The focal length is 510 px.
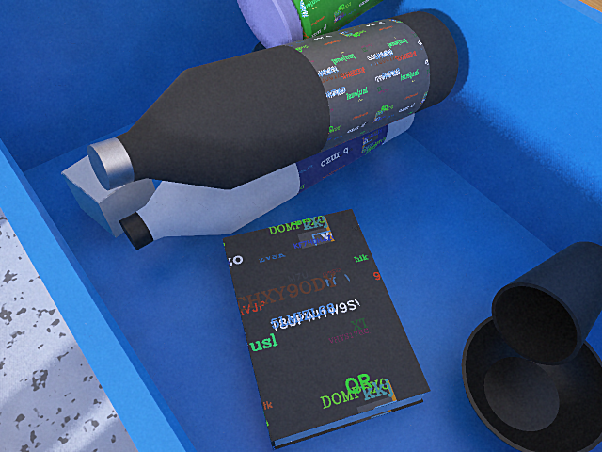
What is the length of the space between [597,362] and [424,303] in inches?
5.72

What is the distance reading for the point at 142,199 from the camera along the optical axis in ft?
1.656

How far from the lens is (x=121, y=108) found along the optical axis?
0.579 meters

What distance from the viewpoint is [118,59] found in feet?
1.760

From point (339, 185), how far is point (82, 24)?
0.957 feet

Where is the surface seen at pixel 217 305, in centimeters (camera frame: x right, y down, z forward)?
(-7.5, 7.2, 46.5)

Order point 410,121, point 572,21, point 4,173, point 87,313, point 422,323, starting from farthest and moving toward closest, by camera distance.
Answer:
1. point 410,121
2. point 422,323
3. point 572,21
4. point 4,173
5. point 87,313

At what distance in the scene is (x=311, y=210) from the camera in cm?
52.8

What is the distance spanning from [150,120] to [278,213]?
0.708 ft

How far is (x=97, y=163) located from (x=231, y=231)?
170 mm

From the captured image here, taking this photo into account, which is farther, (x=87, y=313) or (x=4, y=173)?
(x=4, y=173)

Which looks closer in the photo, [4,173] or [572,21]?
[4,173]

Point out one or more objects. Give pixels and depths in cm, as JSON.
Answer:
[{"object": "bowl", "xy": [537, 395], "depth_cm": 41.2}, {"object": "cup", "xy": [543, 315], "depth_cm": 41.3}, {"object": "book", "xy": [320, 328], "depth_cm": 42.1}, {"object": "bottle", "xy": [282, 104], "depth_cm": 34.8}]

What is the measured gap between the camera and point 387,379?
395 millimetres

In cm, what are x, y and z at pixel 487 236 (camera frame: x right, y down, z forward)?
(19.0, 1.1, 51.0)

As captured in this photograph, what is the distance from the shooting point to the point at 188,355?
1.434 ft

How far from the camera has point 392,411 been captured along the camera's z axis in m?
0.408

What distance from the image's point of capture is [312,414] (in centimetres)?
38.0
